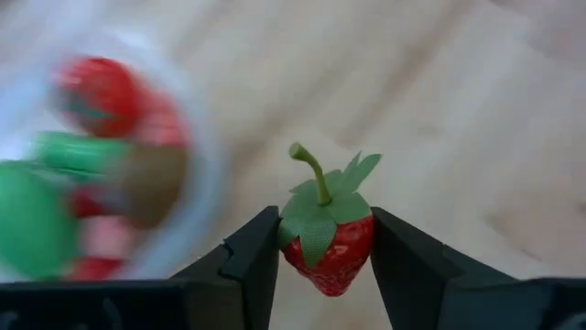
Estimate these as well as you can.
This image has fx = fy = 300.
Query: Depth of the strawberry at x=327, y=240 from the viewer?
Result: approx. 8.7 centimeters
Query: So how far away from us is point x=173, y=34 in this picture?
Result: approx. 27.1 centimeters
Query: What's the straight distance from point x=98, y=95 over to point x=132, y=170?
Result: approx. 6.2 centimeters
